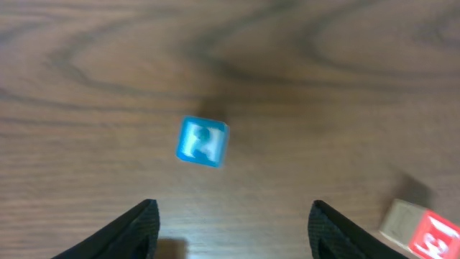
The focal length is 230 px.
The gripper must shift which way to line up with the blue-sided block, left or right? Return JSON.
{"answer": "left"}

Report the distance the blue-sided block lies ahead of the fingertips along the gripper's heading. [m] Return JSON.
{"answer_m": 0.067}

